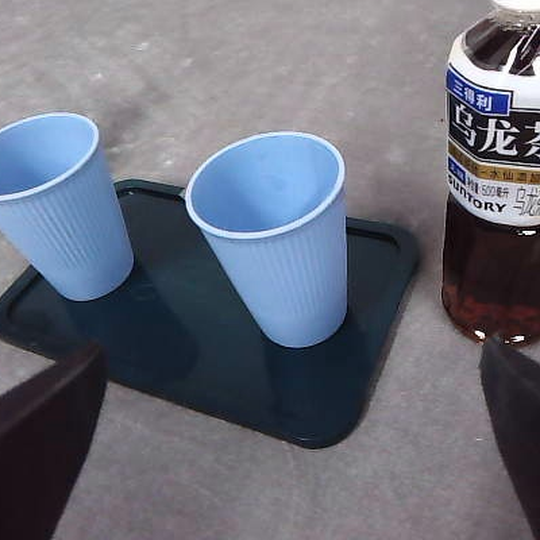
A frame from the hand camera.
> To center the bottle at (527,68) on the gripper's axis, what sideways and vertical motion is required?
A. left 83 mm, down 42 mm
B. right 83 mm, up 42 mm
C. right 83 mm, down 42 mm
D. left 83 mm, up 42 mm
B. right 83 mm, up 42 mm
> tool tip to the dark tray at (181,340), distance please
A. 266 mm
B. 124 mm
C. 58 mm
A. 266 mm
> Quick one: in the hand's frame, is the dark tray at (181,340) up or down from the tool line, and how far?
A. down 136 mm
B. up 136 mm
A. down 136 mm
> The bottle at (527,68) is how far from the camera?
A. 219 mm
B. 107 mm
A. 219 mm
